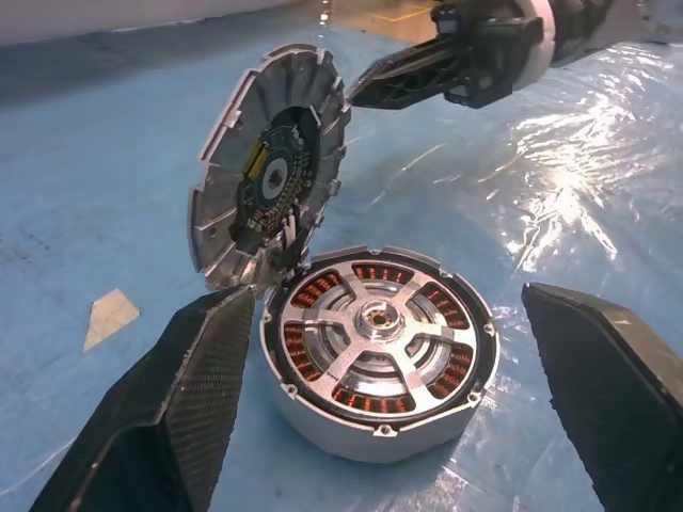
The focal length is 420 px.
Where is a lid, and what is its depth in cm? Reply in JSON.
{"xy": [271, 155], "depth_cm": 14.0}
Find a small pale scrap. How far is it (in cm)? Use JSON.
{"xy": [112, 312], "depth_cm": 20.2}
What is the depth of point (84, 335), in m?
0.191
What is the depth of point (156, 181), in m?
0.299
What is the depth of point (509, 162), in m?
0.350
